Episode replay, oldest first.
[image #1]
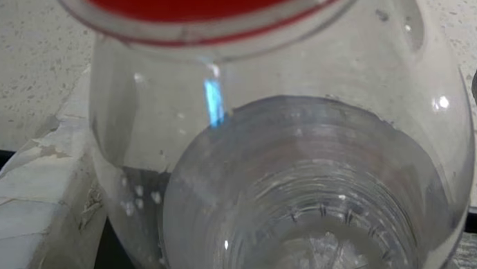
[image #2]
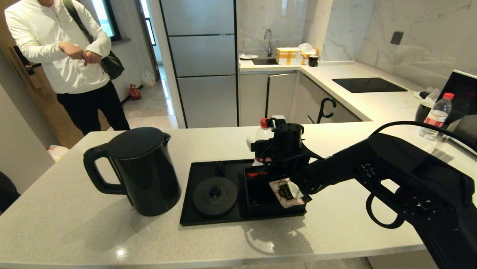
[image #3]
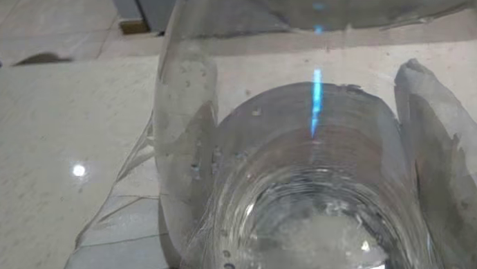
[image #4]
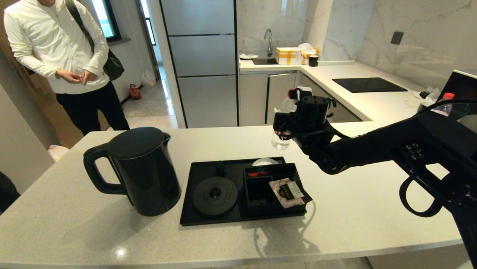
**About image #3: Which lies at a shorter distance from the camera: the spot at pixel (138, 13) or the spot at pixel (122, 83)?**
Pretty sure it's the spot at pixel (122, 83).

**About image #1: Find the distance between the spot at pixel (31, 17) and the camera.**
Looks like 34.8cm.

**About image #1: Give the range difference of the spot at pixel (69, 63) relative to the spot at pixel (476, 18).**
By about 4.4cm.

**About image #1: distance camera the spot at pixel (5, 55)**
I'd estimate 33.0cm.

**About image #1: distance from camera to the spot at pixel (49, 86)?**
Looks like 30.4cm.

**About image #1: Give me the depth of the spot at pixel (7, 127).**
Approximately 29.2cm.

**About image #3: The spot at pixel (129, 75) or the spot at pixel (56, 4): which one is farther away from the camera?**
The farther one is the spot at pixel (56, 4).

